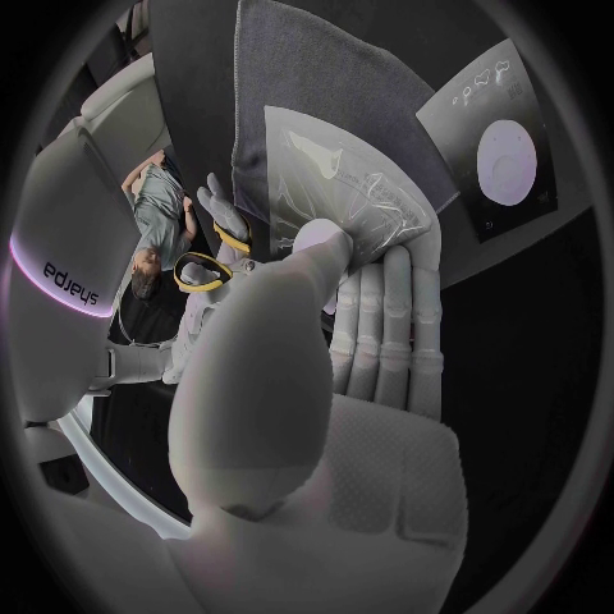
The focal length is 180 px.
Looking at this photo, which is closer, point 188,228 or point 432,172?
point 432,172

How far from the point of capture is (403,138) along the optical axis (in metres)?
0.14

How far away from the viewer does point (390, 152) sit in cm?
15.5

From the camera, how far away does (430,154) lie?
0.13 meters

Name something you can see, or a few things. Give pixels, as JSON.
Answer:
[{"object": "packet", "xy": [348, 191]}]

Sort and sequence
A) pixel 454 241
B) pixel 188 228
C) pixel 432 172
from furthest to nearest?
pixel 188 228, pixel 454 241, pixel 432 172

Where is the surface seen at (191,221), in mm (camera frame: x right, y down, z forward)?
(-758, -440, 920)

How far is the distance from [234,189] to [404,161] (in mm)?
296

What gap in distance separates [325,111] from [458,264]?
26.8 centimetres

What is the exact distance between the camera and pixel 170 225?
0.82 metres

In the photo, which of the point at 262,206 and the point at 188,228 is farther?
the point at 188,228

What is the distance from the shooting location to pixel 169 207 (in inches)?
32.42

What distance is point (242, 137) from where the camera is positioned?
0.20 m

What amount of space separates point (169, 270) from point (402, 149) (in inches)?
56.08

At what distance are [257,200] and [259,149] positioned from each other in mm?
96

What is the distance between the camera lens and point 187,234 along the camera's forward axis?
0.96 metres

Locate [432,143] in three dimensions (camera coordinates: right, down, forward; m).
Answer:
(0.129, -0.136, 0.122)

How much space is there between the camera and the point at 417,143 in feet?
0.43
